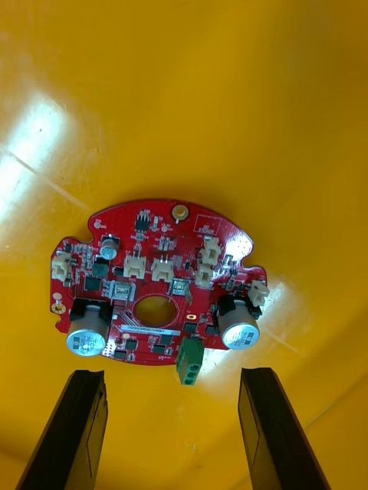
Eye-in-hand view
(1) In image terms, which way, right or left, should the gripper shift to go from the silver cylindrical component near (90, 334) over to the green connector?
Solution: right
(2) Which half of the picture would contain the silver cylindrical component, left or right, after a flip that keeps the top and bottom edges where they are?
Solution: right
